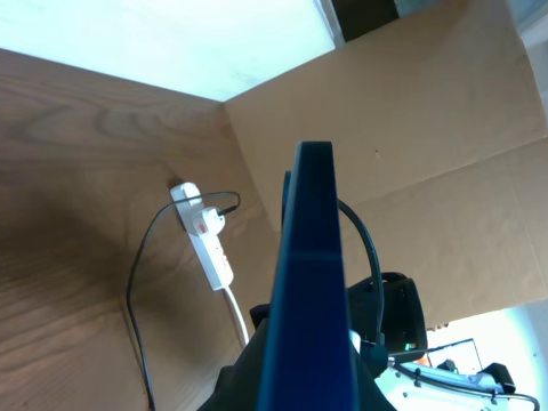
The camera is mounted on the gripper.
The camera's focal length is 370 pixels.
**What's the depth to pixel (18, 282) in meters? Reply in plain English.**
Pixel (18, 282) is at a depth of 0.390 m.

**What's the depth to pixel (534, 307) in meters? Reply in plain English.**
Pixel (534, 307) is at a depth of 3.248 m.

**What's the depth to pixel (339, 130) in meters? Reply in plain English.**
Pixel (339, 130) is at a depth of 0.997 m.

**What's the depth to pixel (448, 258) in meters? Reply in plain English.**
Pixel (448, 258) is at a depth of 0.976 m.

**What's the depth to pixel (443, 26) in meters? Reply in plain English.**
Pixel (443, 26) is at a depth of 0.872 m.

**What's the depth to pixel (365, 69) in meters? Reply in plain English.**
Pixel (365, 69) is at a depth of 0.947 m.

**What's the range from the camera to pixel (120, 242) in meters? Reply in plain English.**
The range from the camera to pixel (120, 242) is 0.536 m.

